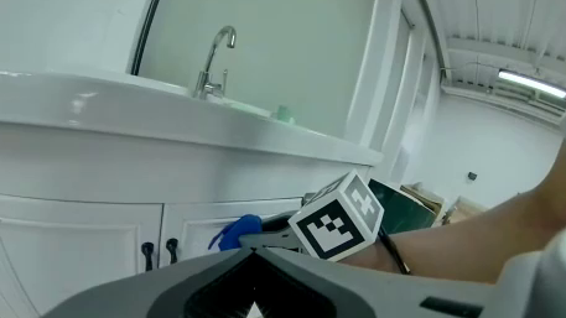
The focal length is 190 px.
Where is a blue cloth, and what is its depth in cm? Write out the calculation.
Position in the image: (250, 224)
Edge pixels: (219, 247), (260, 216)
Size in the image = √((260 − 219)² + (247 − 216)²) = 51 px
Real size ≈ 8.6 cm
Depth = focal length × real size / size in the image = 190 × 8.6 / 51 = 32.0 cm
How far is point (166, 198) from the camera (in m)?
0.237
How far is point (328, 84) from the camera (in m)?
1.288
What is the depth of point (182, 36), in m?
0.703
